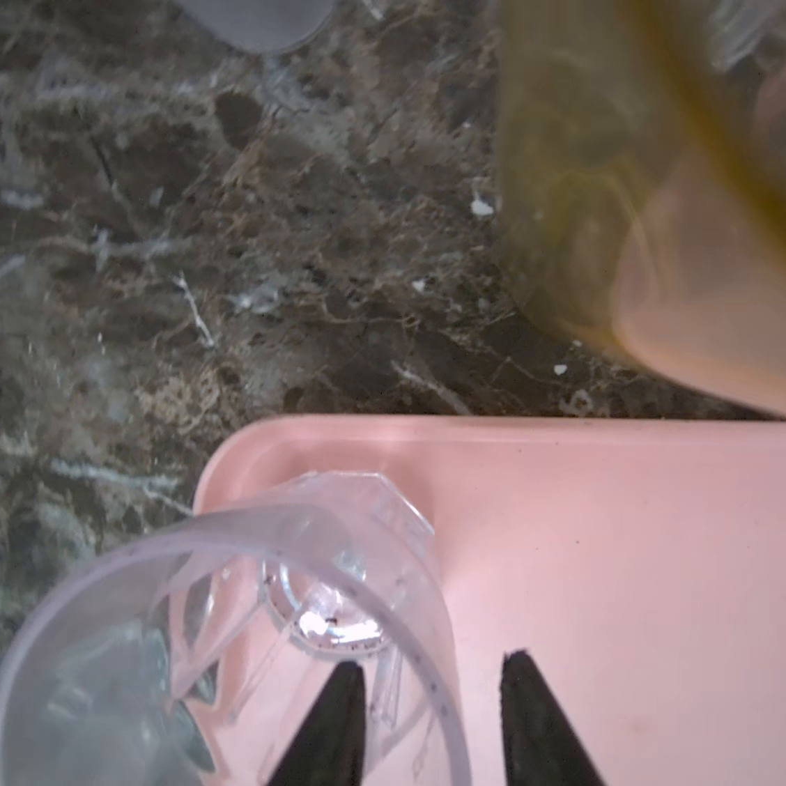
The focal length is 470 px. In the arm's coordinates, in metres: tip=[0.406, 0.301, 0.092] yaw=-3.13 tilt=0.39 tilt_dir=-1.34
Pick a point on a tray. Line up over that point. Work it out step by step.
Tray: pixel (706, 579)
Going straight down, the gripper lands at: (446, 549)
Gap right in the image ≈ 0.089 m
Gap up in the image ≈ -0.008 m
Image right, in the arm's axes = (cos(yaw), sin(yaw)) = (cos(-3.13), sin(-3.13)) = (-1.000, -0.012)
Image up, in the arm's axes = (-sin(yaw), cos(yaw)) = (0.012, -1.000)
Move = gap right × image right + gap up × image up = 0.089 × (-1.000, -0.012) + (-0.008) × (0.012, -1.000) = (-0.089, 0.007) m
Target = tip + move = (0.406, 0.301) + (-0.089, 0.007) = (0.317, 0.308) m
Distance to move = √((-0.089)² + 0.007²) = 0.089 m
Lined up already (within 0.02 m)? 0.089 ≥ 0.02, so no
